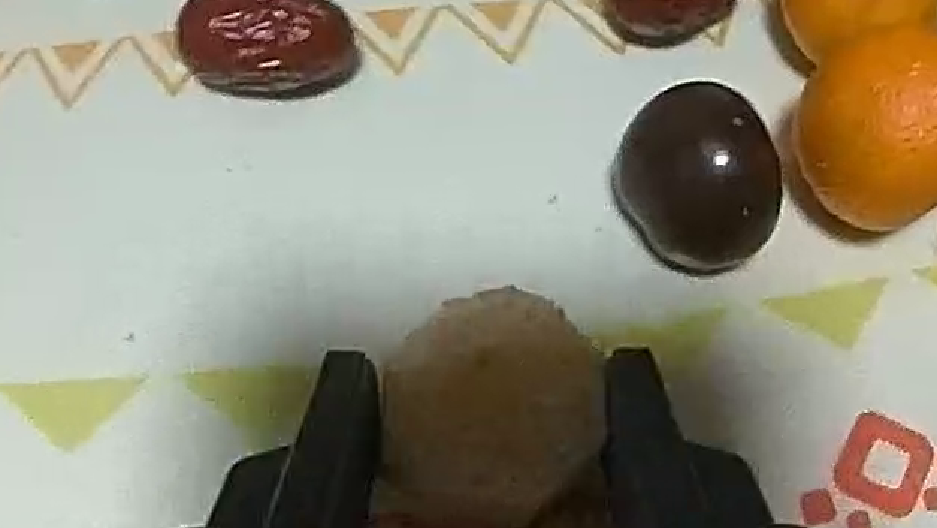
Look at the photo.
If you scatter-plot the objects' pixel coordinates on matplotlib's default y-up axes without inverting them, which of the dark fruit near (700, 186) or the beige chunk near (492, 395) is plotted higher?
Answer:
the beige chunk
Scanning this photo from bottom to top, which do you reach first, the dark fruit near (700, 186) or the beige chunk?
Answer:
the beige chunk
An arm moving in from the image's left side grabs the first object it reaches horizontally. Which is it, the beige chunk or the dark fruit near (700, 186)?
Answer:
the beige chunk
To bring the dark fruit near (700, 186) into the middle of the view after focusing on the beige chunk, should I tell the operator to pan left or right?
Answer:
right
